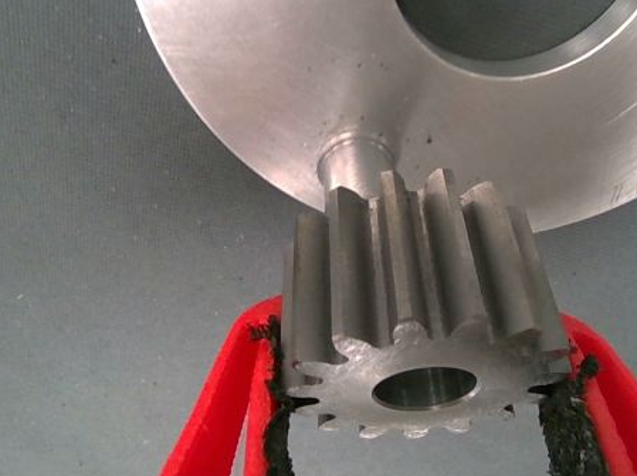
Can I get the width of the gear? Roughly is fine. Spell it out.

four centimetres

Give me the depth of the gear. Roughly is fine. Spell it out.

seven centimetres

